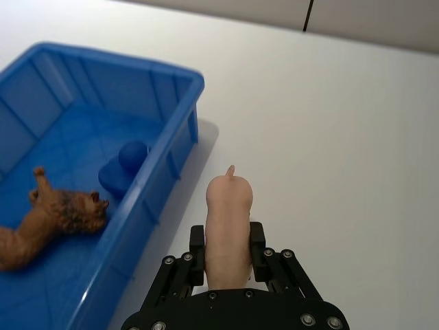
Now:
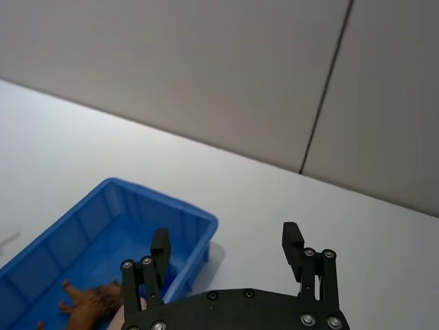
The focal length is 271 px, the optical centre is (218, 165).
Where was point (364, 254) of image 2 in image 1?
[396, 114]
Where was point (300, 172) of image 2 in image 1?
[304, 29]
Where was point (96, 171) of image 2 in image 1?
hidden
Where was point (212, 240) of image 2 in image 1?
[200, 115]
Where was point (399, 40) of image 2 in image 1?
out of view
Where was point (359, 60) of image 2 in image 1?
out of view
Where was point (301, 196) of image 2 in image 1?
[309, 57]
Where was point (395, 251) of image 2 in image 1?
[434, 107]
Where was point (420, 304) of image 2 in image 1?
out of view
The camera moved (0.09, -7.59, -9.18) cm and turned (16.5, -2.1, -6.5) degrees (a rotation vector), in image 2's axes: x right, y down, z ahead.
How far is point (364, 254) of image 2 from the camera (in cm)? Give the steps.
Same point in image 1: (396, 114)
Lens distortion: small
Corrected for the turn = (396, 114) rotated by (-16.5, 2.1, 6.5) degrees = (411, 214)
Parallax in x = 411 - 364 = 47 px
Pixels from centre = 411 - 218 = 193 px
Depth = (focal length · move right - pixels from centre · move ahead) / parallax = (271 · 0.09 - 193 · (-9.18)) / 47 = (24.39 - (-1771.74)) / 47 = 1796.13 / 47 = 38.2 cm
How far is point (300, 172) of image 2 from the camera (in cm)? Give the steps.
Same point in image 1: (304, 29)
Lens distortion: small
Corrected for the turn = (304, 29) rotated by (-16.5, 2.1, 6.5) degrees = (317, 125)
Parallax in y = 125 - 172 = -47 px
Pixels from centre = 125 - 165 = -40 px
Depth = (focal length · move down - pixels from centre · move ahead) / parallax = (271 · (-7.59) - (-40) · (-9.18)) / (-47) = (-2056.89 - 367.2) / (-47) = -2424.09 / (-47) = 51.6 cm
